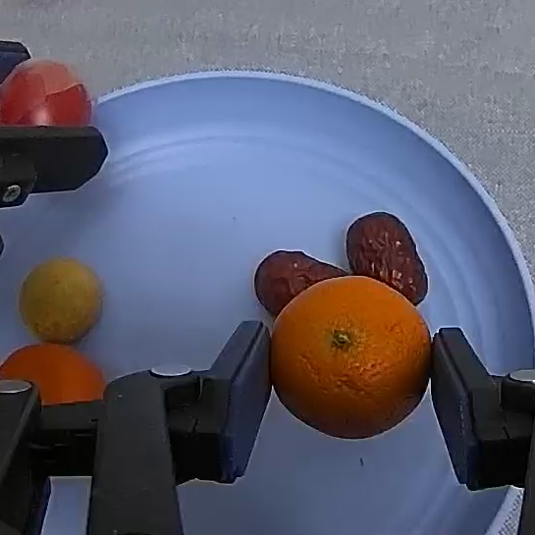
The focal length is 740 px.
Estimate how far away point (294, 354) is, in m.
0.139
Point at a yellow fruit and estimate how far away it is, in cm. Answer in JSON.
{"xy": [61, 294], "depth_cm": 21.7}
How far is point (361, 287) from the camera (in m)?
0.148
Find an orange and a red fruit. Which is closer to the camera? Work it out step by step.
Orange: pixel (349, 343), depth ≈ 13.7 cm
Red fruit: pixel (39, 90), depth ≈ 18.8 cm
Depths: 13.7 < 18.8
Answer: orange
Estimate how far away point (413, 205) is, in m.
0.239
